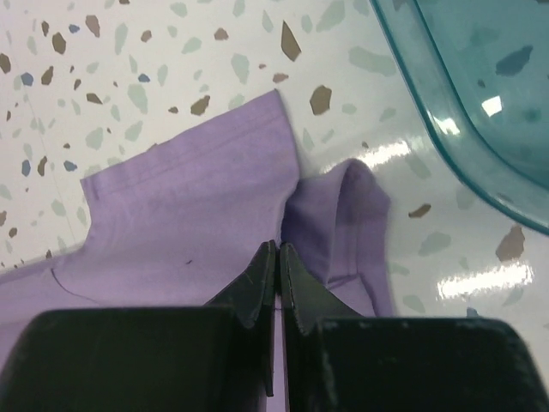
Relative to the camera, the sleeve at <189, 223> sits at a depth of 25.9 centimeters.
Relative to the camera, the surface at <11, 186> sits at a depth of 32.6 centimeters.
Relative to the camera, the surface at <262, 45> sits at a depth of 23.2 centimeters.
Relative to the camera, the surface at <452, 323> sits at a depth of 3.3 centimeters.
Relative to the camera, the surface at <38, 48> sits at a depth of 29.7 centimeters.
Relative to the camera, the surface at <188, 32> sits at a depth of 24.8 centimeters.
